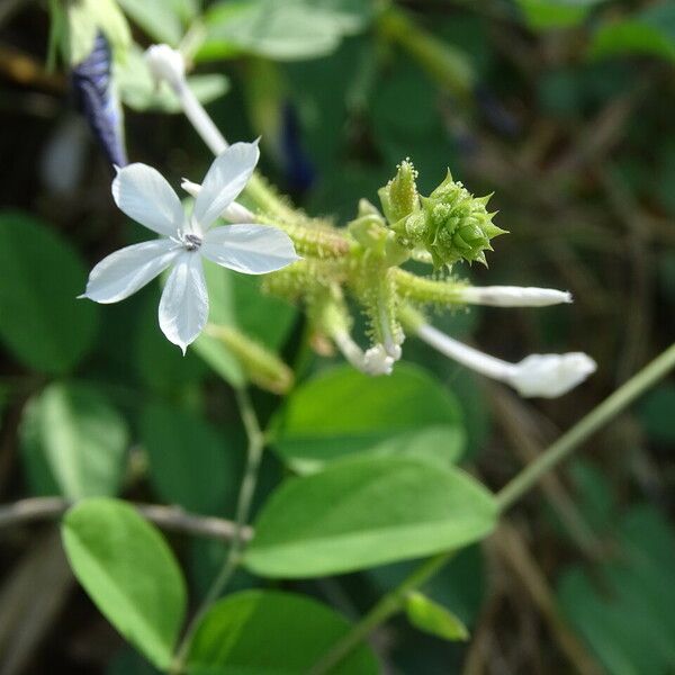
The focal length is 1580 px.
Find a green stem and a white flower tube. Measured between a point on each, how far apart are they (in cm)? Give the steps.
Green stem: pixel (237, 523), depth ~ 17.7 cm
White flower tube: pixel (521, 372), depth ~ 16.8 cm
Difference in the image plane ~ 3.5 cm
Depth difference = 17.7 - 16.8 = 0.9 cm
Distance = sqrt(difference in the image plane**2 + depth difference**2) = sqrt(3.5**2 + 0.9**2) = 3.6 cm
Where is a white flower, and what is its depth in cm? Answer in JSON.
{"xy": [186, 242], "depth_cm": 14.4}
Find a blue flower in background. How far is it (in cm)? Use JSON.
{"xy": [100, 100], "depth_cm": 16.8}
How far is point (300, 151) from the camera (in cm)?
22.4
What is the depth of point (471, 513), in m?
0.169
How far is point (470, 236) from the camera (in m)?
0.134
